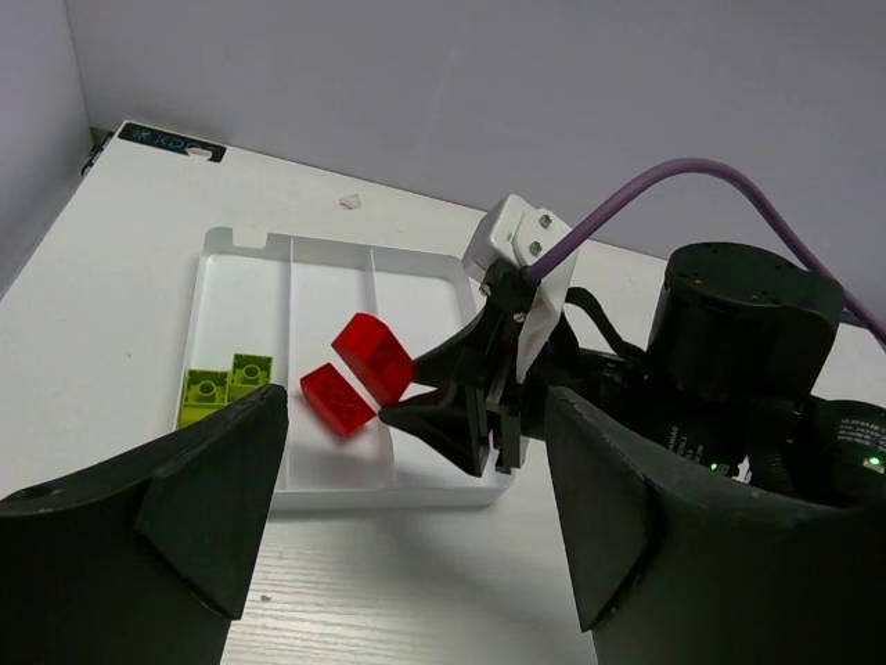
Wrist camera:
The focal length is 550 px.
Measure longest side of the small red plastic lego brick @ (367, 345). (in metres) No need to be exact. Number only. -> 0.06
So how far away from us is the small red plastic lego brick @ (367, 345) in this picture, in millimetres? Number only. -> 344
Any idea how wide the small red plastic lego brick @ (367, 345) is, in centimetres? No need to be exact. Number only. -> 4
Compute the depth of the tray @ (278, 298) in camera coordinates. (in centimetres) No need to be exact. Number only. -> 53
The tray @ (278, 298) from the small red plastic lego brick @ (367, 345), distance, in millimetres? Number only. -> 217
